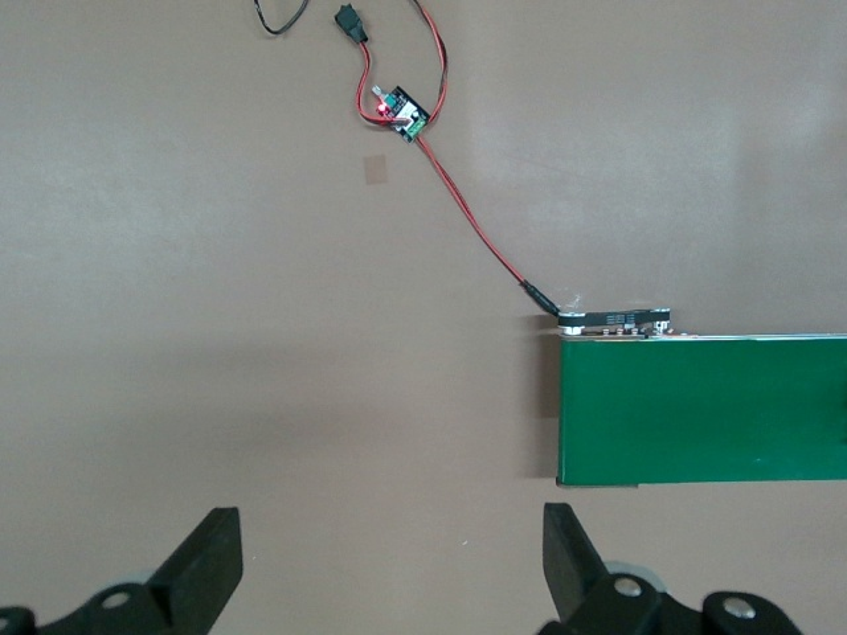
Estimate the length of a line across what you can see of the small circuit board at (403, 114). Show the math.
True size ≈ 6.6 cm
Endpoints: (375, 86), (420, 131)
Size in the image = √((420 - 375)² + (131 - 86)²) = 64 px
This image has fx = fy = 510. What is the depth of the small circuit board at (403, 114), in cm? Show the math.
Depth = focal length × true size / size in the image = 510 × 6.6 / 64 = 52.6 cm
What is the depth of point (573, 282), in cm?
56.1
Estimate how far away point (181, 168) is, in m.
0.548
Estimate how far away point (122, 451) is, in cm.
59.0
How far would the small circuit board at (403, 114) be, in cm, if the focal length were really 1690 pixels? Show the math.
Depth = focal length × true size / size in the image = 1690 × 6.6 / 64 = 174.3 cm
